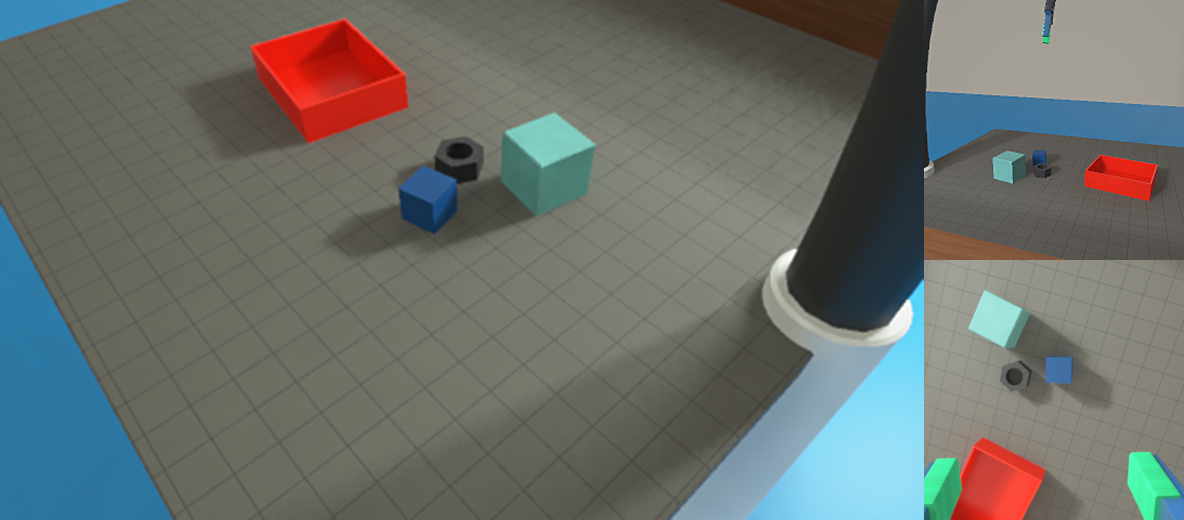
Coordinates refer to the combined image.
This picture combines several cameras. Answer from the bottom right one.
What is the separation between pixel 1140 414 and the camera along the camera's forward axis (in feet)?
1.40

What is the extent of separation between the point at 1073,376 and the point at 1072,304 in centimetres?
9.8

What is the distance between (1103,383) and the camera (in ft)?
1.40

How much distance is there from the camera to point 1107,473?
0.45m

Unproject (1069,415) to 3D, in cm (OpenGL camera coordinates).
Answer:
(2.3, -3.7, -44.0)

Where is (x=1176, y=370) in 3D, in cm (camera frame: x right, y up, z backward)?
(16.6, 2.6, -41.3)

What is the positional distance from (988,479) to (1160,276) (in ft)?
1.25

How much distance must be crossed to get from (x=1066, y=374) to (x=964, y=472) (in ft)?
0.69

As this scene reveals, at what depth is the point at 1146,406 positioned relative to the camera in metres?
0.42

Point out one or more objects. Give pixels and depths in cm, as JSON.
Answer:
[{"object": "nut", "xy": [1008, 380], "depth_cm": 42.8}, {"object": "tray", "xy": [996, 484], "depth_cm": 46.8}, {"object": "cube", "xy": [1059, 369], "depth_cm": 39.7}, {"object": "block", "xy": [998, 320], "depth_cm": 37.6}]

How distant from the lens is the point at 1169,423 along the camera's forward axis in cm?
42.6

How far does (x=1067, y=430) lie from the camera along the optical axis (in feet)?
1.46

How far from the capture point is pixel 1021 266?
0.41m

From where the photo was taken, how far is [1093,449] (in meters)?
0.44
